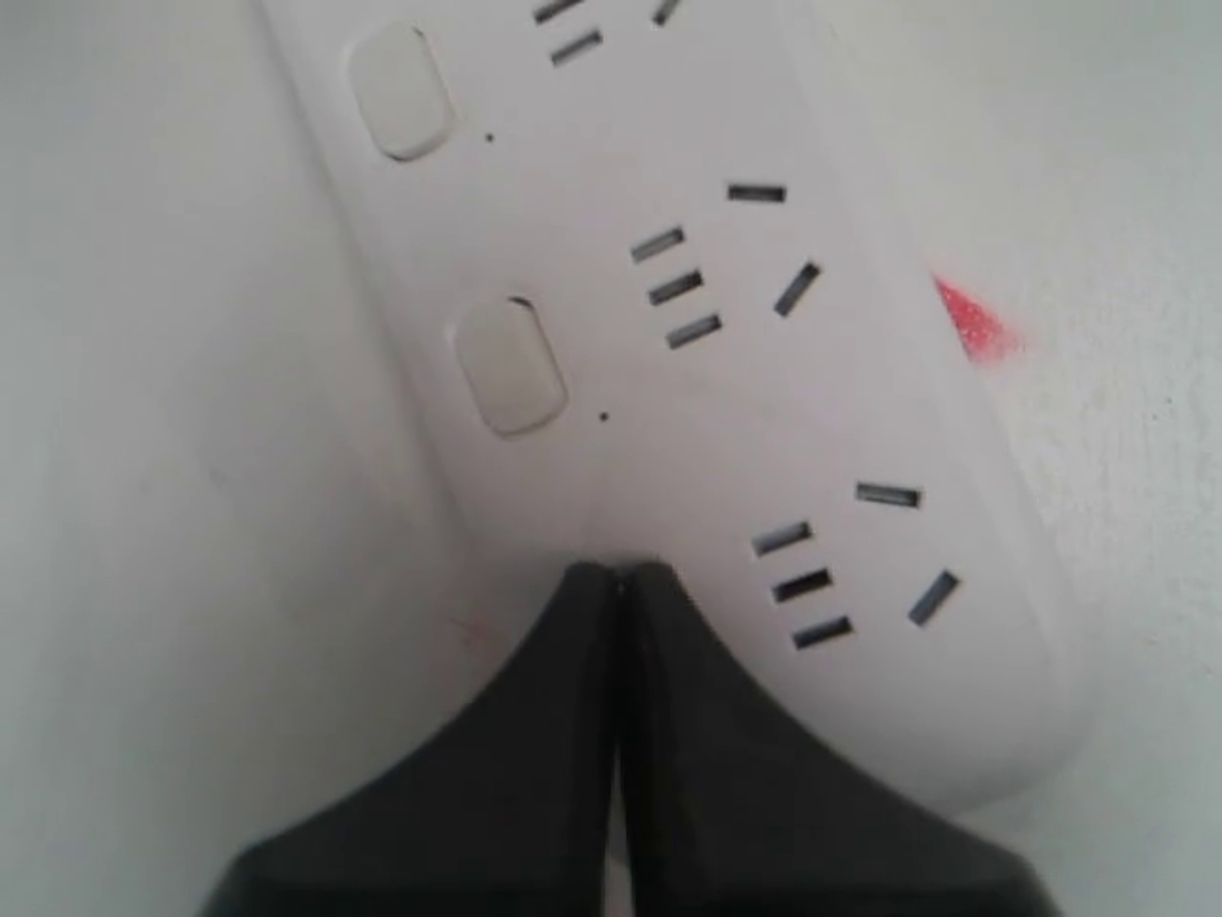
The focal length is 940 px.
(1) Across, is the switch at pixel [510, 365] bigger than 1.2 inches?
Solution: no
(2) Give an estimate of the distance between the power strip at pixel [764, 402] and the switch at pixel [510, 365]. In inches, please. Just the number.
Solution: 1.5
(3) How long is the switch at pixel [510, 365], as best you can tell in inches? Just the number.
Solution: 0.8
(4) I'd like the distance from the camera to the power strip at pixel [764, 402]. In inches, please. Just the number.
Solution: 5.1
